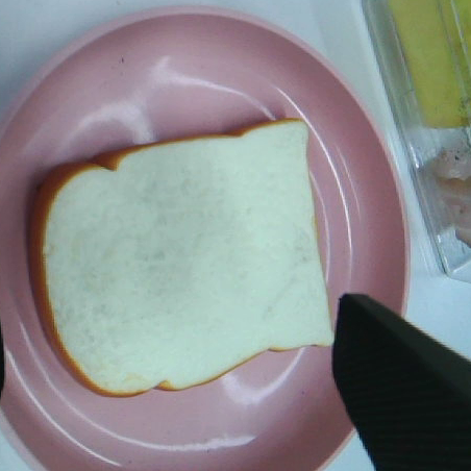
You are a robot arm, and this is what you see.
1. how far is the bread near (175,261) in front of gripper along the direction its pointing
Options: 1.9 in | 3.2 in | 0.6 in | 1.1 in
3.2 in
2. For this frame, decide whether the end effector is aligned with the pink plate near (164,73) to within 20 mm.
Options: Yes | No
No
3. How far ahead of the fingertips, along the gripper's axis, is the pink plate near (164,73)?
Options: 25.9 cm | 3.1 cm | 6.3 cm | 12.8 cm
12.8 cm
